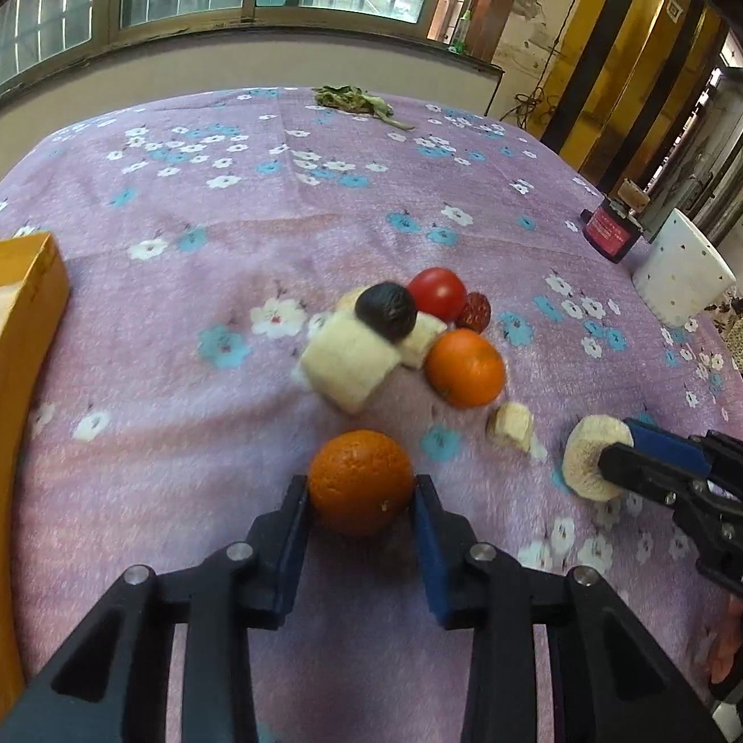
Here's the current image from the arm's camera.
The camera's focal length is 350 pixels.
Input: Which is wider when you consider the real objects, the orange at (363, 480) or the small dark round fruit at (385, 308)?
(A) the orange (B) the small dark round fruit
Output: A
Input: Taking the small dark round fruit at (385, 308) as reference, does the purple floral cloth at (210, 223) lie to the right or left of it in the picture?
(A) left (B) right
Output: A
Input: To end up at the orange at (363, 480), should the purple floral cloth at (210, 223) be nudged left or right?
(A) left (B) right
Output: B
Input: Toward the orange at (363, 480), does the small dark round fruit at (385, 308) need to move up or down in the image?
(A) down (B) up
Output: A
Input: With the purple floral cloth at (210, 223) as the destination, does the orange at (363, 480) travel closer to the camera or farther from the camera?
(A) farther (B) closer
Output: A
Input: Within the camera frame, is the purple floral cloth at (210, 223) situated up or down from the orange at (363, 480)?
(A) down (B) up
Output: B
